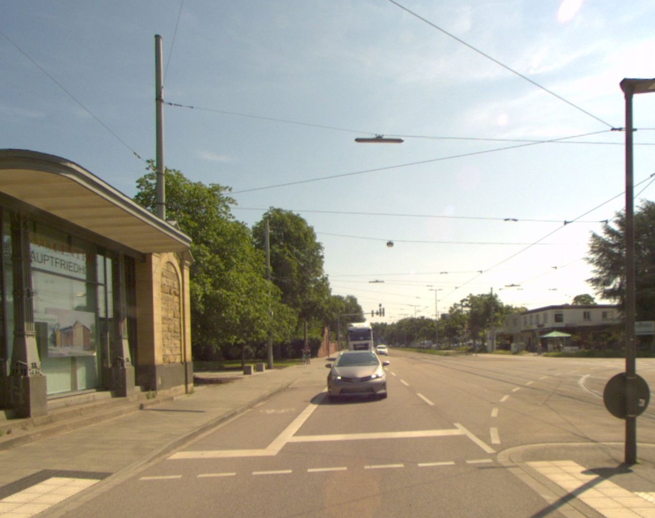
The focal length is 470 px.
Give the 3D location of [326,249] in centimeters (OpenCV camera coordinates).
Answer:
(7, -65, 4524)

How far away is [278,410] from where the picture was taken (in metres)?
12.6

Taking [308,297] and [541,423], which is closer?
[541,423]

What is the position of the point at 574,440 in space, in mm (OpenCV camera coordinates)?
(4222, 3054, 7335)

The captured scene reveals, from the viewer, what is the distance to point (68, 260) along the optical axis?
36.1 feet

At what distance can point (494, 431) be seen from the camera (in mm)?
8304

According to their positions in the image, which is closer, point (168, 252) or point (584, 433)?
point (584, 433)

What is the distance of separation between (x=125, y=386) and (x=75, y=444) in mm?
4759

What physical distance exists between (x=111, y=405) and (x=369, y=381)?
6.92 metres

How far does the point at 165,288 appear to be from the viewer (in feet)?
48.4

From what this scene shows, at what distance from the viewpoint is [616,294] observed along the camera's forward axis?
2182 inches

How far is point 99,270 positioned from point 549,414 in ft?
35.9

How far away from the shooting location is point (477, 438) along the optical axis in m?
7.75

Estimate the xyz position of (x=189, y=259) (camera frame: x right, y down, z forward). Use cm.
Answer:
(-449, 12, 1639)

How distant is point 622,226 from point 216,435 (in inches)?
2640

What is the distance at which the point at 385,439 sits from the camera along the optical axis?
26.9 feet

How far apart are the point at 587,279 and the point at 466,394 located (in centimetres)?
5511

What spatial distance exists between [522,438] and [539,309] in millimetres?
72966

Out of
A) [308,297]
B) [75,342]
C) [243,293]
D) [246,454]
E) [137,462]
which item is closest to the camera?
[137,462]

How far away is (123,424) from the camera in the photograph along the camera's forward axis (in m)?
10.1

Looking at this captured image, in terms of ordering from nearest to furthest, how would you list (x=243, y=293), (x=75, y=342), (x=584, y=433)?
(x=584, y=433) → (x=75, y=342) → (x=243, y=293)

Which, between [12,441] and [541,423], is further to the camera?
[541,423]

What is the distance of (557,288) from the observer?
104 feet
